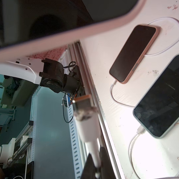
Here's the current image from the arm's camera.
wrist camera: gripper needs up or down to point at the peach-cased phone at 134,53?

up

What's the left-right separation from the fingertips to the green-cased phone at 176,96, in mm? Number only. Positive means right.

147

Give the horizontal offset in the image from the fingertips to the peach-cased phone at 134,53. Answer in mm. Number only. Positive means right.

98

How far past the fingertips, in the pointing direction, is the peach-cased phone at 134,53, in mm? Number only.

242

